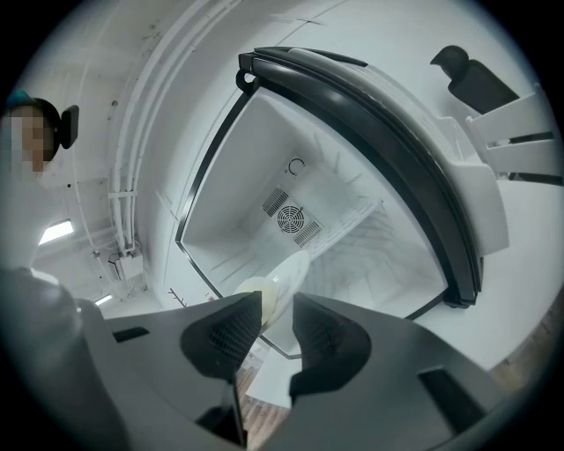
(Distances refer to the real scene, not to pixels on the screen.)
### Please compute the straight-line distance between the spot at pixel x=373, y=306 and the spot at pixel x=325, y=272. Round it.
0.19 m

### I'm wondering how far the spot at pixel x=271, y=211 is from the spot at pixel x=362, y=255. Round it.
0.30 m

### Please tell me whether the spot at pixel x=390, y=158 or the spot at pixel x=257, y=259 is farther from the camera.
the spot at pixel x=257, y=259

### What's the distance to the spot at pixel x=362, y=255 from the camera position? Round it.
0.34 m

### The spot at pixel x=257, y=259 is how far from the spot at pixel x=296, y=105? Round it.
0.42 m

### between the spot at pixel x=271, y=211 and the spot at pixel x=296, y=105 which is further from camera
the spot at pixel x=271, y=211

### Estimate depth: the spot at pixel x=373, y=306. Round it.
0.21 m

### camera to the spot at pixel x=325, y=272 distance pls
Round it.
0.39 m

